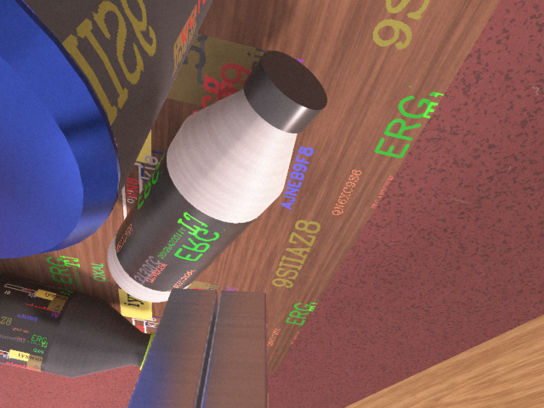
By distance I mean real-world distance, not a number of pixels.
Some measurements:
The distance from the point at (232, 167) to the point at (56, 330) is 0.219 m.
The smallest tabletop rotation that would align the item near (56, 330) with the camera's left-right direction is 22°.
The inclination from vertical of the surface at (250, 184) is 62°.
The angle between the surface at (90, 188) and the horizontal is 45°.
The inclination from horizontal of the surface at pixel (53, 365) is 18°.
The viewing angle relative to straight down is 47°.
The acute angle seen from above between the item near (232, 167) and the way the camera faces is 29°.
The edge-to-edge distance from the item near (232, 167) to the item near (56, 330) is 0.098 m.
